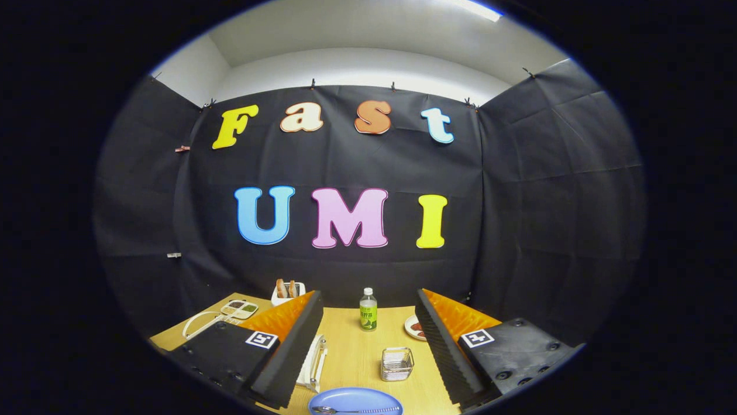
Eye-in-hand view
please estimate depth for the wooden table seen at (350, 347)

~45.4 cm

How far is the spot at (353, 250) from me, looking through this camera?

~82.8 cm

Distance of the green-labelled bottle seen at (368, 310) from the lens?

~54.0 cm

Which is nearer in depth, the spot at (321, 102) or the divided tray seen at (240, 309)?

The divided tray seen at (240, 309)

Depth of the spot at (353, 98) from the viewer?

~90.6 cm

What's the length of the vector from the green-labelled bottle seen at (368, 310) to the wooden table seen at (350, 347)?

~16.9 cm

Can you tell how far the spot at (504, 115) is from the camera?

~78.1 cm

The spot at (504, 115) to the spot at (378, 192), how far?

~93.1 cm

